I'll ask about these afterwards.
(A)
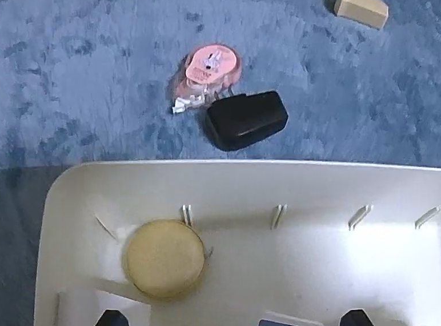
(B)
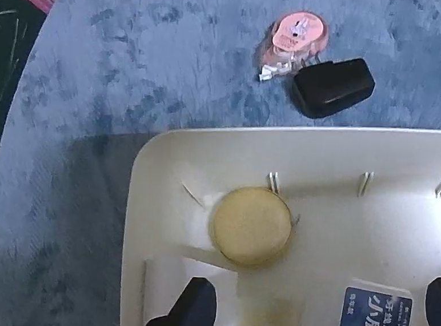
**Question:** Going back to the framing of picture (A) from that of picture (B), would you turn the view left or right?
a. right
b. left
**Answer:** a.

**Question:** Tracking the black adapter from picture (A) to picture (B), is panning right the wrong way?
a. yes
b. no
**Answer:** b.

